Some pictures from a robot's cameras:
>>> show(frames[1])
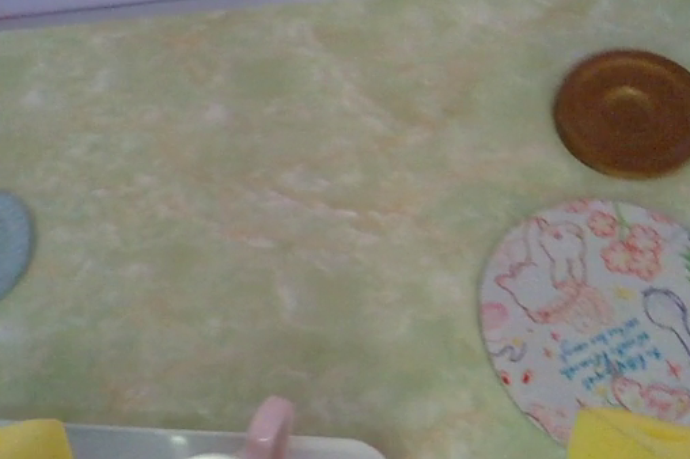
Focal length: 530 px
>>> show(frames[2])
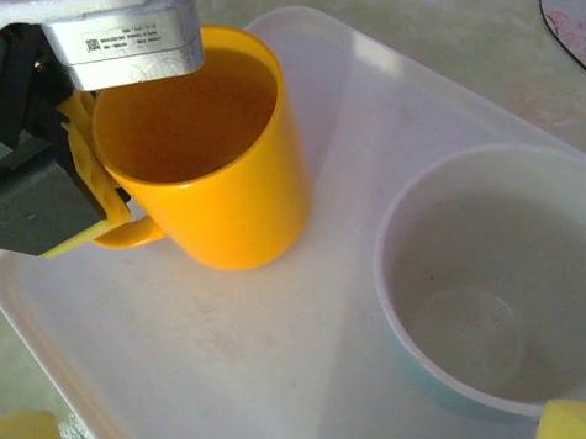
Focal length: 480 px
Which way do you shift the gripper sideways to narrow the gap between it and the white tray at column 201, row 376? left
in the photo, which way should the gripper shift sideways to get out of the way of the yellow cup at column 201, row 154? right
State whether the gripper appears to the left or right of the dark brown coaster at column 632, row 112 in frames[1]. left
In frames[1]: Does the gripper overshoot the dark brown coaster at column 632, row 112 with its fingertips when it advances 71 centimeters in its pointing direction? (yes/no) Yes.
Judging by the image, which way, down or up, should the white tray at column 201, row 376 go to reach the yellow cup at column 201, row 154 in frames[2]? up
